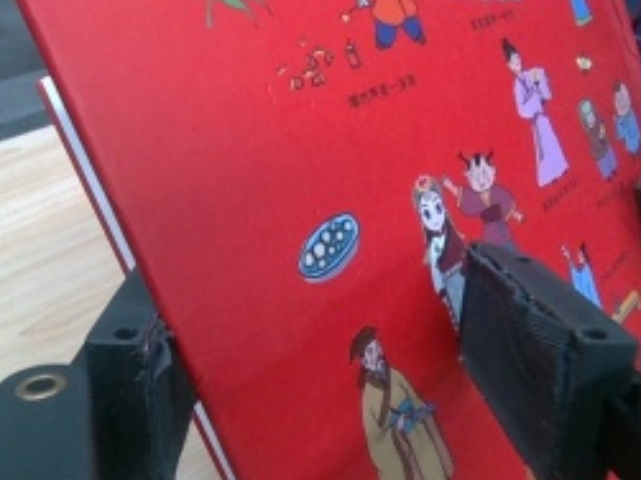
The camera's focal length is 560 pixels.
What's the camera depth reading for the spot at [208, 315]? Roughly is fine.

3 inches.

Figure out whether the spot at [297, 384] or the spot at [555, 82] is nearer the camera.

The spot at [297, 384].

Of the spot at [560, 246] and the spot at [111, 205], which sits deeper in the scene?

The spot at [560, 246].

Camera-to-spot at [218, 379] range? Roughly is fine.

3 inches.

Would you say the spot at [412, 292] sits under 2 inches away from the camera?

No.

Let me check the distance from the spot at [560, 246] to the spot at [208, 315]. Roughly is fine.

4 inches.

